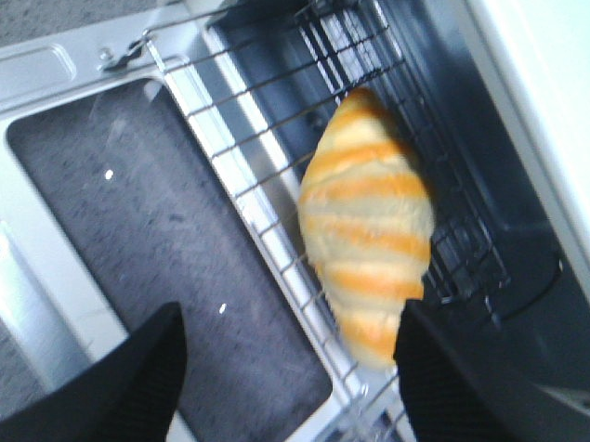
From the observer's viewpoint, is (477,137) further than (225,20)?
Yes

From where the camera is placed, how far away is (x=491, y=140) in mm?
358

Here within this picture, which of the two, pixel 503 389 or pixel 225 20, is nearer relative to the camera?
pixel 503 389

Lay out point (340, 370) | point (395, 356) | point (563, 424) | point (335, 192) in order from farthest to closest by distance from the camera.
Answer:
point (340, 370) > point (335, 192) > point (395, 356) > point (563, 424)

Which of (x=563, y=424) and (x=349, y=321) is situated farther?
(x=349, y=321)

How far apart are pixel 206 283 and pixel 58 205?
0.313 ft

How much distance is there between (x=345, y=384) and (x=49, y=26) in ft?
0.901

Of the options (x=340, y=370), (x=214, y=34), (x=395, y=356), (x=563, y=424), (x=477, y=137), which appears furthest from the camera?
(x=477, y=137)

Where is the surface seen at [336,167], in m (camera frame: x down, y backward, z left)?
(-0.026, -0.221, -0.020)

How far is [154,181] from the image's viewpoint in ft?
0.915

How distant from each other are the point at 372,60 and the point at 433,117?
0.231 feet

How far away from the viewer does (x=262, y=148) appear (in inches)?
10.99

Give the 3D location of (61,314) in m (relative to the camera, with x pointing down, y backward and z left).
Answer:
(0.042, -0.209, 0.105)

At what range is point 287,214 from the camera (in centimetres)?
28.4

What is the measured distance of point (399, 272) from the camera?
0.227 meters

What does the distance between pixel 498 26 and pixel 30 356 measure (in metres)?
0.222

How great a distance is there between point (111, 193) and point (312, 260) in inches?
4.85

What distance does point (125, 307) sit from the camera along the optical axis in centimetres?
26.1

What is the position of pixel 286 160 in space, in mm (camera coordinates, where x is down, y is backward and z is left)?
(-39, -287, 5)

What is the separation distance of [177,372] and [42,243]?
14.0 centimetres

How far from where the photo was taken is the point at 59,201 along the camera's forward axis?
0.816 ft

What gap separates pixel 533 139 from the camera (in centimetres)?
15.2

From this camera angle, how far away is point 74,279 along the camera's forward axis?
8.44 inches
